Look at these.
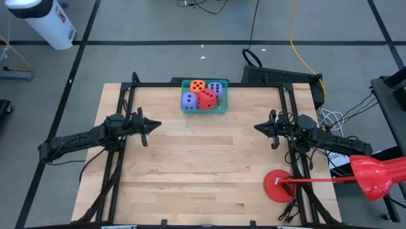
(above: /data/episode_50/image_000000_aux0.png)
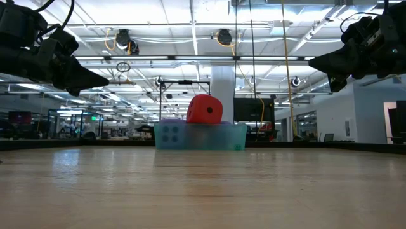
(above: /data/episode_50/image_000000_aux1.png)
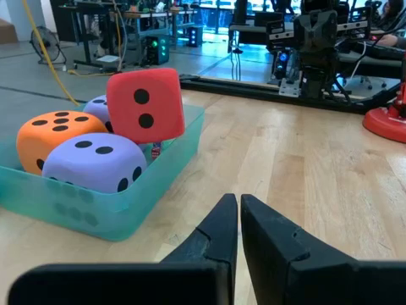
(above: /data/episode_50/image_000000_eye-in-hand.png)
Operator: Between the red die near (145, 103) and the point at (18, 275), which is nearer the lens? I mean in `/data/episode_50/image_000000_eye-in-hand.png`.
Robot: the point at (18, 275)
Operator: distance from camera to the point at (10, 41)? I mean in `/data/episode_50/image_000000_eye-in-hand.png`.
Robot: around 549.2cm
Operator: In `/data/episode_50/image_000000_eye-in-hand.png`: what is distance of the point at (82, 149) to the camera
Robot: around 27.2cm
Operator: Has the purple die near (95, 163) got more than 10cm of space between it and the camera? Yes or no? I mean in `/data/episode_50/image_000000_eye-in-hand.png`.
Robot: yes
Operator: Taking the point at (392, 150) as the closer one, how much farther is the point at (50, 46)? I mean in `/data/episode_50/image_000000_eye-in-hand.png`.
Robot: around 418.6cm
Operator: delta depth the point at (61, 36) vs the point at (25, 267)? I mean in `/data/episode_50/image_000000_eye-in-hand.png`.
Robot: around 459.9cm
